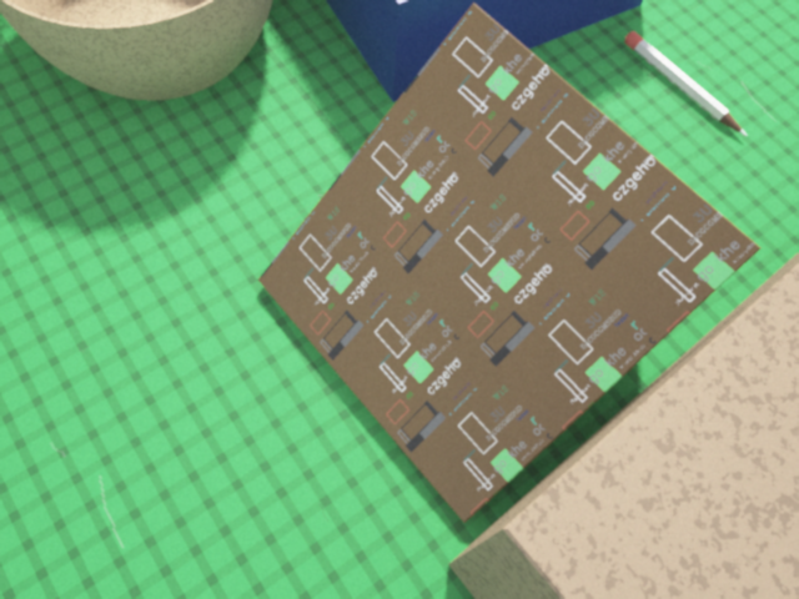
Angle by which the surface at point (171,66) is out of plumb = 11°
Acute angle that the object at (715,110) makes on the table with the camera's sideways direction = 51°
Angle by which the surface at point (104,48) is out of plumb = 3°
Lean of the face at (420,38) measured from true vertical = 0°
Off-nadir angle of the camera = 25°
